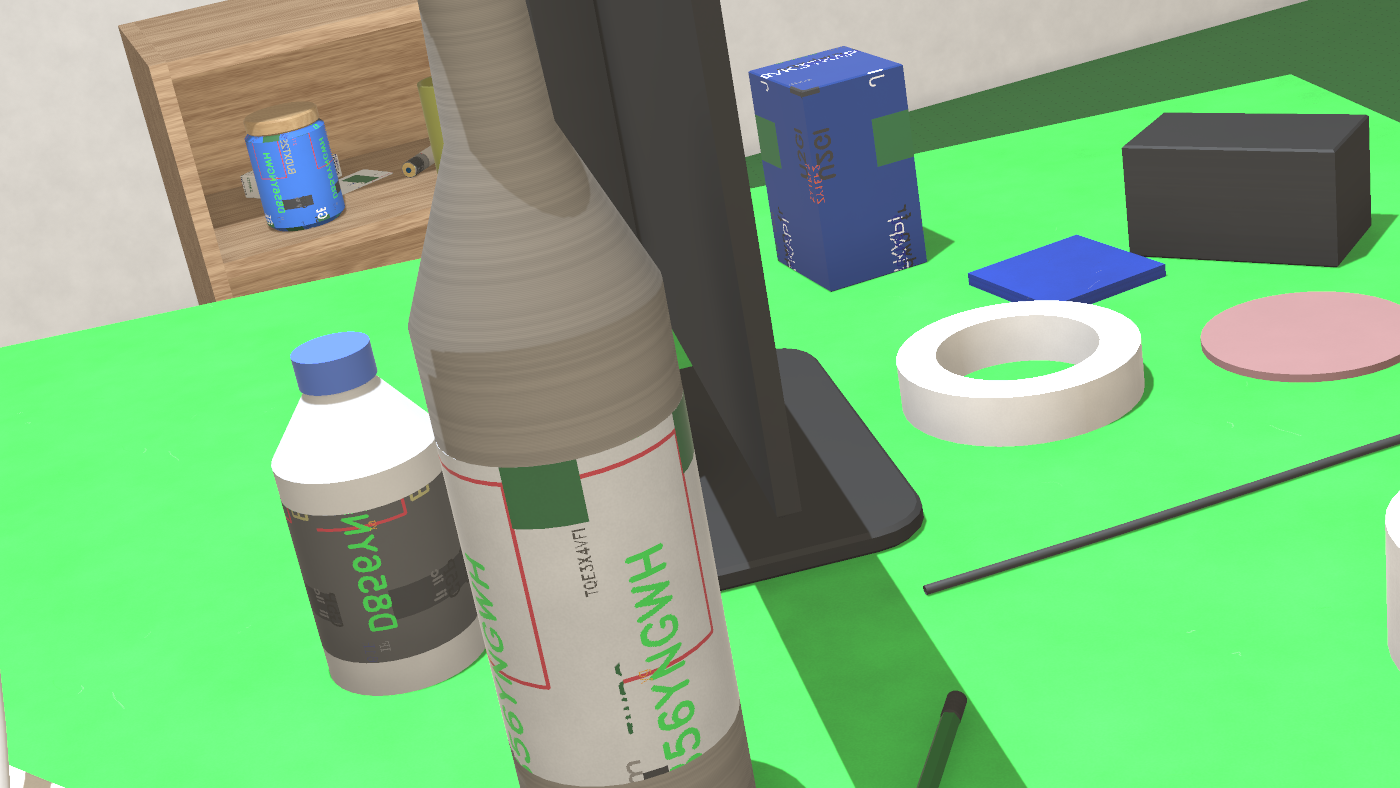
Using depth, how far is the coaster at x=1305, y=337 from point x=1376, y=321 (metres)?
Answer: 0.036
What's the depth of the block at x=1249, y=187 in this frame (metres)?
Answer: 0.956
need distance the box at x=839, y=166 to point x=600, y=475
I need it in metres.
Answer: 0.519
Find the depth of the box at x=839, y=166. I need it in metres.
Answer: 1.013
